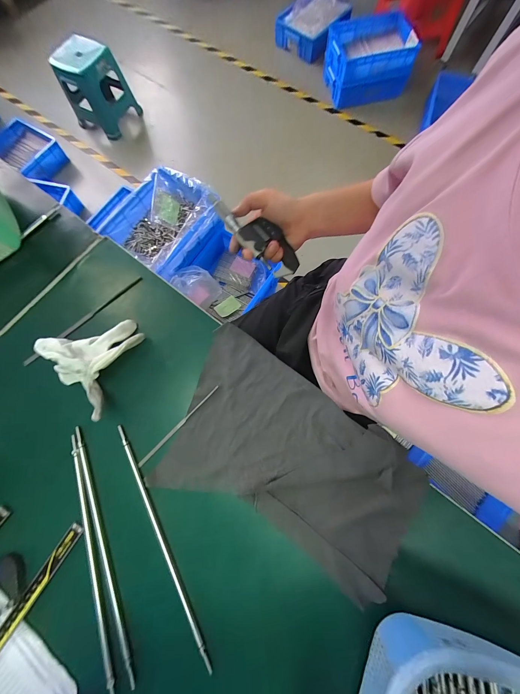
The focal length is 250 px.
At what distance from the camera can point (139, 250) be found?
3.074 ft

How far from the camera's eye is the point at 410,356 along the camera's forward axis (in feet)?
0.69

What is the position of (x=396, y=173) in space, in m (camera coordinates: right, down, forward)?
(0.130, -0.164, 0.237)

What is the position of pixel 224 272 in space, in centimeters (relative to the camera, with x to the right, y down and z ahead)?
(-14.3, -30.3, 102.1)

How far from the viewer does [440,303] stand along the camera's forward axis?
0.19m

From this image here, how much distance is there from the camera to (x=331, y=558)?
0.29 meters

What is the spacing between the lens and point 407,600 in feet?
0.93

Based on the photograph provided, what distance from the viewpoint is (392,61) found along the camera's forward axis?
43.92 inches

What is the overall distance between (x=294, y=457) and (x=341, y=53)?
171.5 centimetres

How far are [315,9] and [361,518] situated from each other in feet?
6.00

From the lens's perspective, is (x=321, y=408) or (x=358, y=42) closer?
(x=321, y=408)

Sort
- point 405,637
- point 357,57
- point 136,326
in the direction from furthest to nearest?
point 357,57, point 136,326, point 405,637

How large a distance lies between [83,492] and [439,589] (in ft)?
1.42

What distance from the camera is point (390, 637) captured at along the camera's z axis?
0.815ft

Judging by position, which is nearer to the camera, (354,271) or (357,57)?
(354,271)

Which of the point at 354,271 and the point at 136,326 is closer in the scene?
the point at 354,271

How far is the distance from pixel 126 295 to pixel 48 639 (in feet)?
1.34

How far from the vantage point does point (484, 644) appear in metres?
0.25

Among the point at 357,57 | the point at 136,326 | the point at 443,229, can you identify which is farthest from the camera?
the point at 357,57

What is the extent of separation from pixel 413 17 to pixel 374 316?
1.72 meters

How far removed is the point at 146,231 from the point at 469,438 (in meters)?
1.08

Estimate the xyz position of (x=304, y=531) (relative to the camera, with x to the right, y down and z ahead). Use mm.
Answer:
(52, 217, 296)

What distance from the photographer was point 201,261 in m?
0.99
